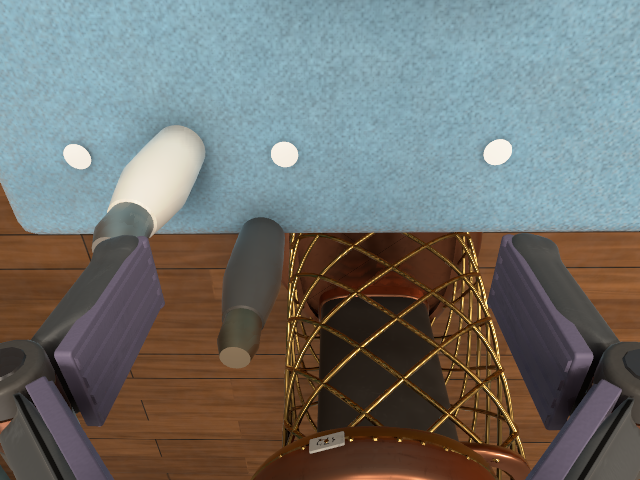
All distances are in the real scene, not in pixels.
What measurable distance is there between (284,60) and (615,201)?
0.352 m

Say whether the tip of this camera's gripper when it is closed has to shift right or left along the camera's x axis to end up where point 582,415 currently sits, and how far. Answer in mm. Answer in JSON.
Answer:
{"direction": "right", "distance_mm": 43}

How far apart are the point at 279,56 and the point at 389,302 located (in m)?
0.896

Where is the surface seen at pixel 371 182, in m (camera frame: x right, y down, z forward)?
(0.051, -0.057, 0.466)

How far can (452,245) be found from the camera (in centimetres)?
117.9

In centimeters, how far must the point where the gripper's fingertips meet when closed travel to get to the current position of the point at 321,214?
35.3

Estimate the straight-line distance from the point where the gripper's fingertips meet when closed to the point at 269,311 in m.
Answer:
0.280

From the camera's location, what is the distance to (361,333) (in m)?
1.123

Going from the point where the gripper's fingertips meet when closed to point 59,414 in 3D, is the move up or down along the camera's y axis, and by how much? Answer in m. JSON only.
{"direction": "down", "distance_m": 0.022}

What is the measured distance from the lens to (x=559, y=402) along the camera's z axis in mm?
99

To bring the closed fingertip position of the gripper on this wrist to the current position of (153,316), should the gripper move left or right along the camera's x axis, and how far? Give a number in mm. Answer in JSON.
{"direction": "left", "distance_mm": 48}

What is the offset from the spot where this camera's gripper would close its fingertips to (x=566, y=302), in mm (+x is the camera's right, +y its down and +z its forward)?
(52, 5, -34)

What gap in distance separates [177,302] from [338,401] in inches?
31.51

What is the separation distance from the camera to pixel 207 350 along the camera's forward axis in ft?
5.572

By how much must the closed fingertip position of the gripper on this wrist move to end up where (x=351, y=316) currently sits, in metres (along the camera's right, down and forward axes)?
(0.077, 0.182, 1.038)

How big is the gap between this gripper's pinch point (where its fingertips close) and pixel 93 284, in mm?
60

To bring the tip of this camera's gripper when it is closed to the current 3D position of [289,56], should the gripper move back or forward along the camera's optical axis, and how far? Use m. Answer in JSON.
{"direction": "forward", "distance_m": 0.265}

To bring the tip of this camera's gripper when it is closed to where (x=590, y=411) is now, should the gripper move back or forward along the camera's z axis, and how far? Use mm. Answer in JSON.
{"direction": "back", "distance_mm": 56}

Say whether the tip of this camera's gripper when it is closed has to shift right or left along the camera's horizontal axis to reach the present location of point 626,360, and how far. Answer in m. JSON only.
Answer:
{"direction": "right", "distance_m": 0.056}

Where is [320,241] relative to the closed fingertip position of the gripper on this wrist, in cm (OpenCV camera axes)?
(0.0, -0.4, 104.6)
